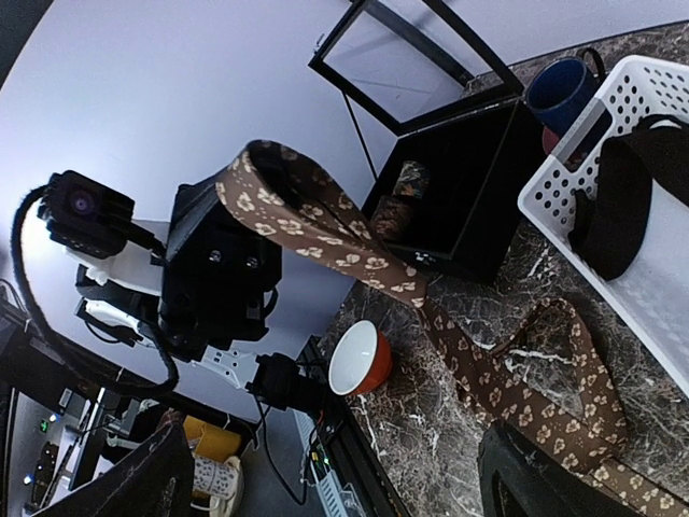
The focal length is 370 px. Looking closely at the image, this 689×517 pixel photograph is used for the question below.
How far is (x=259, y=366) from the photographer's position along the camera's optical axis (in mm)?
565

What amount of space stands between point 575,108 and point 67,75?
881 mm

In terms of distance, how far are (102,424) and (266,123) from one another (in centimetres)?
86.8

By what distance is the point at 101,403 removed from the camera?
30.84 inches

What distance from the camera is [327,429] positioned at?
55.4 centimetres

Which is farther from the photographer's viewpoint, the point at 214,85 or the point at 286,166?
the point at 214,85

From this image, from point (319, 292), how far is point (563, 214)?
56.4 cm

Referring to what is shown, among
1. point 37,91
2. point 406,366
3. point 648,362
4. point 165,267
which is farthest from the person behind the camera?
point 37,91

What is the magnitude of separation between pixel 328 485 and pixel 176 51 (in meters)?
0.847

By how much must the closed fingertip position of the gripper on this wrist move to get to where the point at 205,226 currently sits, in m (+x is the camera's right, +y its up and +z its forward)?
(-0.063, 0.068, 0.077)

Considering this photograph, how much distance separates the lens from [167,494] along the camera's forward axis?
0.254 ft

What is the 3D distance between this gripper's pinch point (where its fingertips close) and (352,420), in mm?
488

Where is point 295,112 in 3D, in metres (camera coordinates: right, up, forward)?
(-0.081, 0.308, 0.732)

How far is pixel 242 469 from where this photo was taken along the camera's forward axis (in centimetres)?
77.7

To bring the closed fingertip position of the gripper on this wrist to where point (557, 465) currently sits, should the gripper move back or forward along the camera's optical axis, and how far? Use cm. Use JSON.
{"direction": "back", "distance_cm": 3.0}

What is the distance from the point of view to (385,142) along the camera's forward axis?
792 mm

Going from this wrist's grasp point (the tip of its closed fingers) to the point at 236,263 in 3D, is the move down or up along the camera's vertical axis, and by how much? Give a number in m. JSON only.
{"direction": "up", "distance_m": 0.050}

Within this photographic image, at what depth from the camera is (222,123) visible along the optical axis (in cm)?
69.4

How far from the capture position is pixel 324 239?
142 millimetres

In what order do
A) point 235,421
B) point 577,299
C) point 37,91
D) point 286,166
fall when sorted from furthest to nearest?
point 235,421 > point 37,91 > point 577,299 > point 286,166

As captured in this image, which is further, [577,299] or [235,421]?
[235,421]

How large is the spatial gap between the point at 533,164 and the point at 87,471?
1.223m

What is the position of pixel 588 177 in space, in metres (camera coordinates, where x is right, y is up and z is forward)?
(0.263, 0.085, 0.313)

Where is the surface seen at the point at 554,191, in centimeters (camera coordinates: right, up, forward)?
(22.4, 6.9, 32.4)

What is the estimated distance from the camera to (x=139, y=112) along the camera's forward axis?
636 mm

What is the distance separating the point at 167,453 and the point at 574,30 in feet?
2.382

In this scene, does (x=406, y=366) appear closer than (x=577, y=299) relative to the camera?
No
